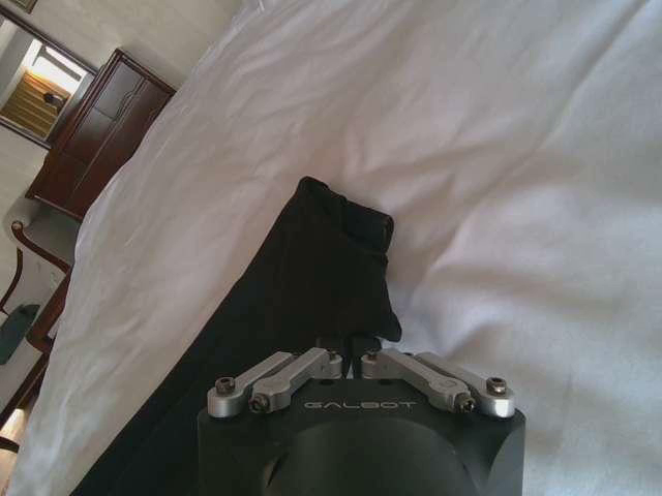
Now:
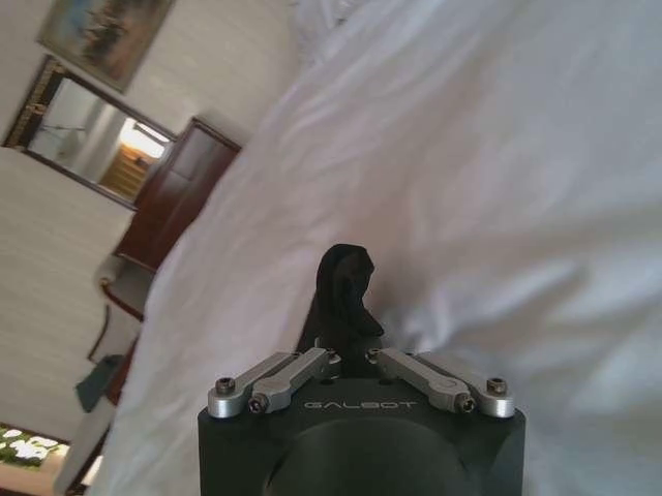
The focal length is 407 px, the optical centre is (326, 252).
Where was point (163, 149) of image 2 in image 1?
[79, 83]
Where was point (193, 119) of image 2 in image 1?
[118, 51]
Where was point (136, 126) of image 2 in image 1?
[42, 53]
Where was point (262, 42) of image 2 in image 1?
out of view
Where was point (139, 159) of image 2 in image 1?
[48, 93]
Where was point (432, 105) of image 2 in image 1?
[369, 62]
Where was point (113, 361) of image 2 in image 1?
[29, 310]
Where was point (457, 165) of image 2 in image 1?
[385, 113]
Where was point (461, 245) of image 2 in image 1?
[385, 173]
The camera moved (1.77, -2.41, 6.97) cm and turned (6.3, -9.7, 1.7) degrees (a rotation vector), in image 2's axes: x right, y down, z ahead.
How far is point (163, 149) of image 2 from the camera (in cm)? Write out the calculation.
Match in image 1: (79, 83)
Lens distortion: small
With the camera's turn undone = (79, 83) rotated by (-6.3, 9.7, -1.7) degrees = (168, 150)
Parallax in x = 168 - 163 = 5 px, too small to triangulate
Estimated depth ≈ 316.6 cm
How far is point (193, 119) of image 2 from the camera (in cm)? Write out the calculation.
Match in image 1: (118, 51)
Lens distortion: small
With the camera's turn undone = (118, 51) rotated by (-6.3, 9.7, -1.7) degrees = (201, 120)
Parallax in x = 201 - 193 = 8 px, too small to triangulate
Estimated depth ≈ 276.3 cm
